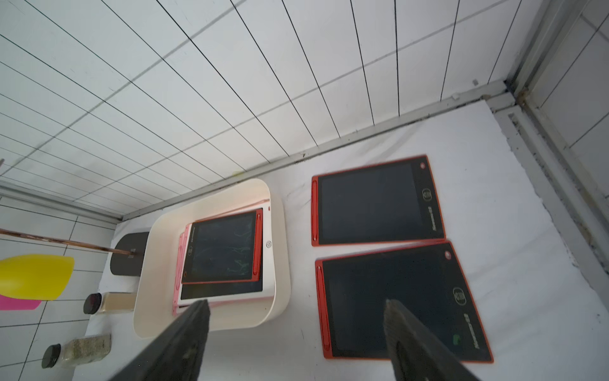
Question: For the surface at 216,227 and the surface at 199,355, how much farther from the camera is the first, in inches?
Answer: Roughly 16.9 inches farther from the camera.

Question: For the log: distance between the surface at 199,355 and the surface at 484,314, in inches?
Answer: 14.2 inches

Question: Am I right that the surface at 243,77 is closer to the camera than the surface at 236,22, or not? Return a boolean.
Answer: False

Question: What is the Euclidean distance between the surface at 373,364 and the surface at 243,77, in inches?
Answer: Straight line: 18.3 inches.

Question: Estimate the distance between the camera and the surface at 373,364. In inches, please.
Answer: Close to 12.4 inches.

